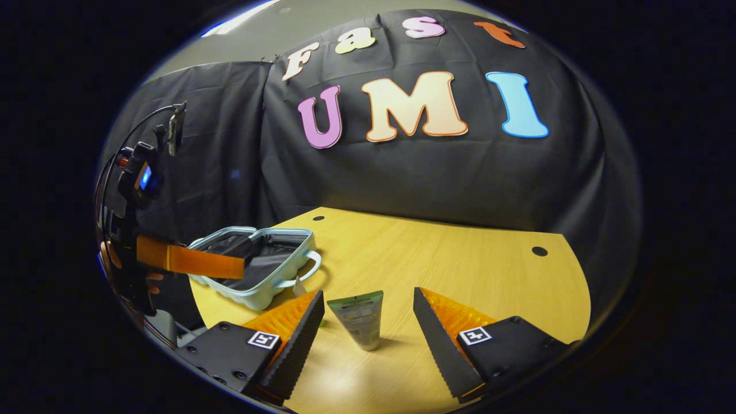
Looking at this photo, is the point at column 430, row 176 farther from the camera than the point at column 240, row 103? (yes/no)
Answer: No
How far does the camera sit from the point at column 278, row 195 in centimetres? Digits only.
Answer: 105.4
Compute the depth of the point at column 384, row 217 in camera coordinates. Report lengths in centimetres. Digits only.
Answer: 76.9
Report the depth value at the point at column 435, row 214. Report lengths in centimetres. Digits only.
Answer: 66.9
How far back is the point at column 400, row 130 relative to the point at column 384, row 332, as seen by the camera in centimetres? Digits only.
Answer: 33.9
